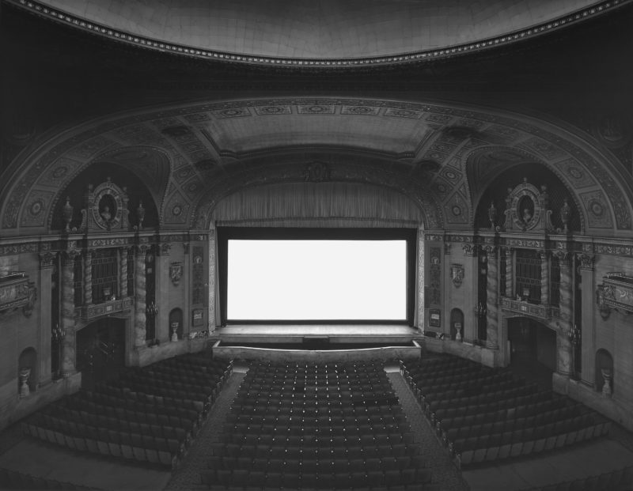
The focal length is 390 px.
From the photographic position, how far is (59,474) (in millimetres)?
9484

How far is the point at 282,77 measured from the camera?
10555 millimetres

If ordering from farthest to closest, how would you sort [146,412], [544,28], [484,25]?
[146,412]
[484,25]
[544,28]

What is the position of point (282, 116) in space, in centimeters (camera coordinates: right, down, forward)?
(-124, -463, 1406)

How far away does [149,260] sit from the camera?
701 inches

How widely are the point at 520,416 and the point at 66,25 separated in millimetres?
15166

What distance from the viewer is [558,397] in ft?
43.4

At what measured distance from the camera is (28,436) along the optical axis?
11102 millimetres

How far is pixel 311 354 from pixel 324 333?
166cm

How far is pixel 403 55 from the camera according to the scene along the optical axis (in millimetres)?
9656

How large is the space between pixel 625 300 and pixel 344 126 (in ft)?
35.3

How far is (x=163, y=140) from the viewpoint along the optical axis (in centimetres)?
1418

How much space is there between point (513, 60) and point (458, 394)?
400 inches

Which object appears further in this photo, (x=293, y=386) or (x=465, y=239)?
(x=465, y=239)

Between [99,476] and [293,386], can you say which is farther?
[293,386]

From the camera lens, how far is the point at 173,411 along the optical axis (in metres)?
11.8

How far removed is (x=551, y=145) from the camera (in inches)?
486

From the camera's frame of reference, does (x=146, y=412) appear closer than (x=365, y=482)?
No

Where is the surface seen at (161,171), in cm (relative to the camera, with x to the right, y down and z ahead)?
(-660, -317, 1670)

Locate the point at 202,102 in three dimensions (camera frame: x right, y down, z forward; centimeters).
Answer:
(-323, -405, 1106)

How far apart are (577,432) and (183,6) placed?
50.7 feet

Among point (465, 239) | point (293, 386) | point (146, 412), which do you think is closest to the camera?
point (146, 412)

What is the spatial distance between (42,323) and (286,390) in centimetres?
873
